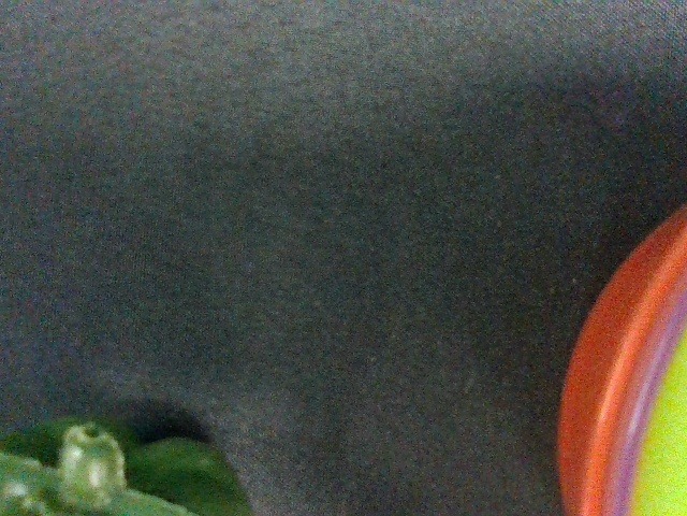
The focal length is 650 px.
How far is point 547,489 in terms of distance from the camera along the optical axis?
0.387ft

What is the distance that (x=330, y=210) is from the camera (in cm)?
11.8

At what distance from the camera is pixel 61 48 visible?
0.390 ft

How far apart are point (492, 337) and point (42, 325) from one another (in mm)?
82

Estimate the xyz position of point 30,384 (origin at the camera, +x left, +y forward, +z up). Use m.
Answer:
(0.057, 0.120, -0.023)

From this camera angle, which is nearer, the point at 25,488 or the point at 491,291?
the point at 25,488

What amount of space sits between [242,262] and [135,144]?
2.9cm

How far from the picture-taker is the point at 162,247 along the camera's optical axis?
0.119m

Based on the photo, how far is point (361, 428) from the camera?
0.389 feet

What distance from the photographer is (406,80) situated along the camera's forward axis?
0.118m

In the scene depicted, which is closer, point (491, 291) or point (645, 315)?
point (645, 315)

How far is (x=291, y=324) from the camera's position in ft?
0.389

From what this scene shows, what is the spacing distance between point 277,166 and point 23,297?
5.2 centimetres

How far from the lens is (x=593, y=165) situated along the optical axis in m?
0.117

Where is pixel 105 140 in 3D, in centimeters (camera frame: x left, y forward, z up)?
(4.3, 11.9, 2.1)

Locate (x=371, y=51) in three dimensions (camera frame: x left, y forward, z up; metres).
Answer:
(-0.005, 0.118, 0.037)

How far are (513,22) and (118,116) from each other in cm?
7.3

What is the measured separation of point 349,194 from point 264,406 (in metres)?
0.042

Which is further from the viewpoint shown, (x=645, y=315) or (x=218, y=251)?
(x=218, y=251)

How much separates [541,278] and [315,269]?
0.041m

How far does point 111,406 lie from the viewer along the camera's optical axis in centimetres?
12.0
